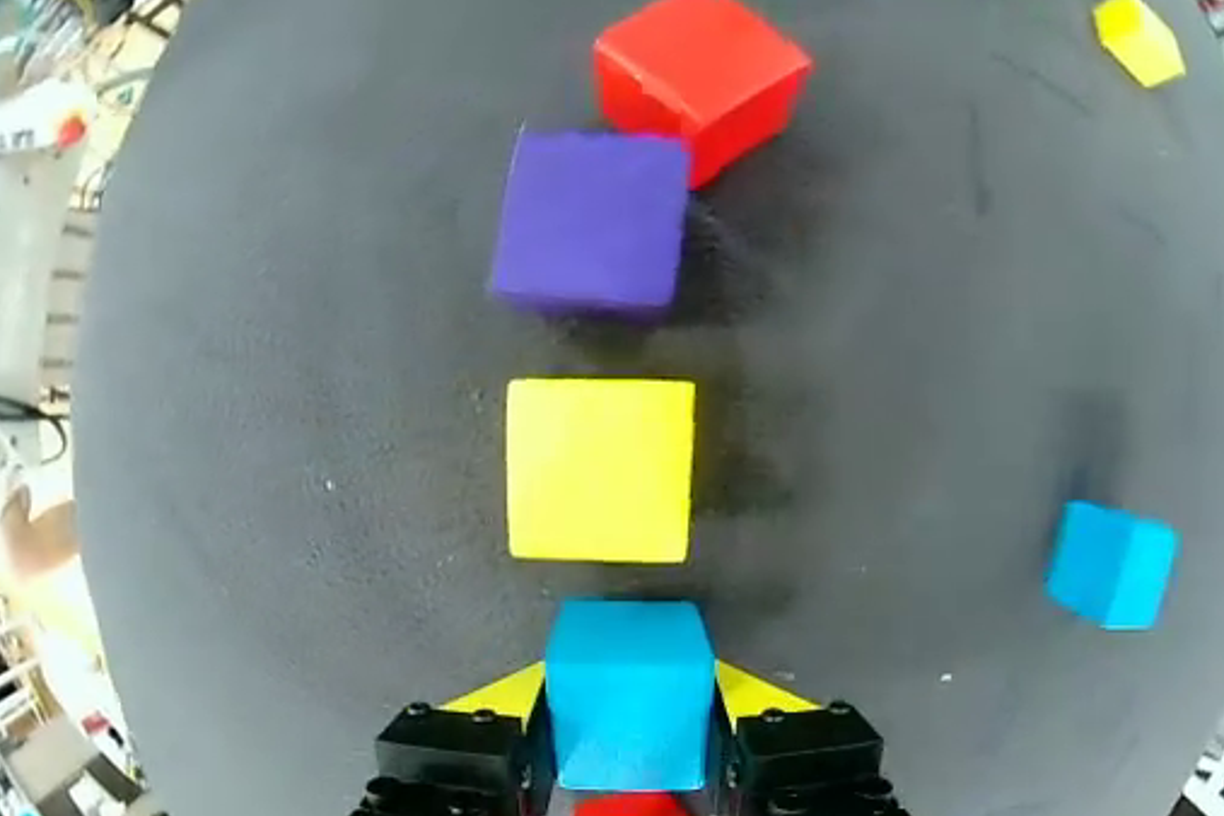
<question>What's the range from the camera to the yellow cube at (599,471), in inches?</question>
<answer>It's 3.2 in away.</answer>
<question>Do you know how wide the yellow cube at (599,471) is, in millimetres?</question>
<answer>Close to 30 mm.</answer>
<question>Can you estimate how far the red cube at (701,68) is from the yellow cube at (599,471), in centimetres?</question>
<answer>Just about 7.4 cm.</answer>
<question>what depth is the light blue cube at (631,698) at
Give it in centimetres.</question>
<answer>It's roughly 8.5 cm from the lens.</answer>
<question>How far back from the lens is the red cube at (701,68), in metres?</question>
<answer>The red cube at (701,68) sits about 0.067 m away.</answer>
